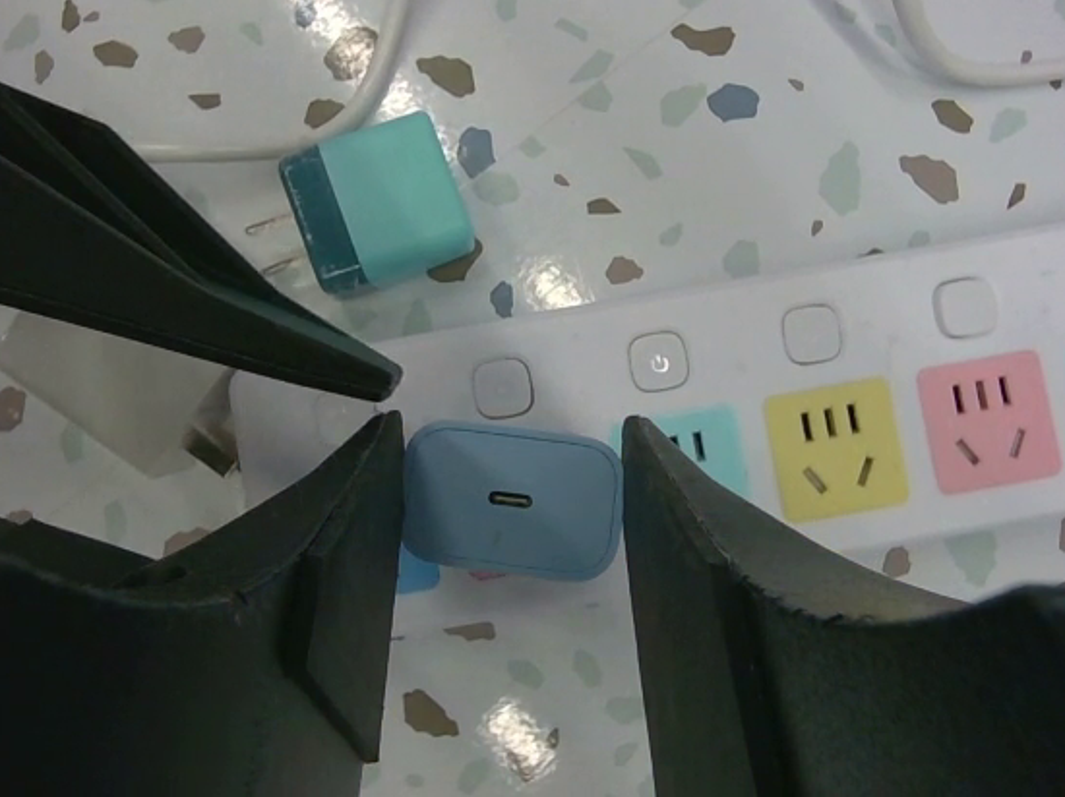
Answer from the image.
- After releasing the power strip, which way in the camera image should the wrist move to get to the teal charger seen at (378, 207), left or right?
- left
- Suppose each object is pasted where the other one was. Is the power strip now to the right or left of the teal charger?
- left
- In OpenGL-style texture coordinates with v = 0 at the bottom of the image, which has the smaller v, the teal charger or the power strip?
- the power strip
